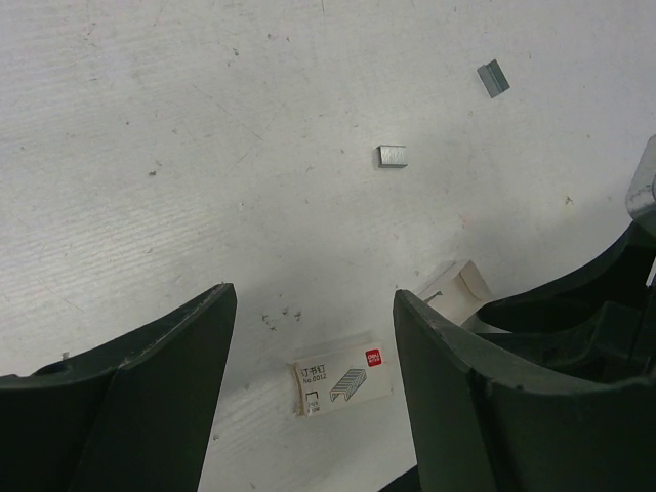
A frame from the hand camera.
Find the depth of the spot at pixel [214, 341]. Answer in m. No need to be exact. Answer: The estimated depth of the spot at pixel [214, 341] from the camera is 0.13 m.
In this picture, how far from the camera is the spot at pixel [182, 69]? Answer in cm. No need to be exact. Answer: The range from the camera to the spot at pixel [182, 69] is 22 cm.
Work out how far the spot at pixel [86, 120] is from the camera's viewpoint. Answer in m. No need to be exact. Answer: From the viewpoint of this photo, the spot at pixel [86, 120] is 0.20 m away.
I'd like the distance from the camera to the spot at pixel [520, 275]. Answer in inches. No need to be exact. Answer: From where the picture was taken, the spot at pixel [520, 275] is about 11 in away.
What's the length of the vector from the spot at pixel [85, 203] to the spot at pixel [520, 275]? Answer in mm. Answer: Going straight from the spot at pixel [85, 203] to the spot at pixel [520, 275] covers 272 mm.
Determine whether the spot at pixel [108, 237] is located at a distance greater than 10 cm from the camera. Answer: yes
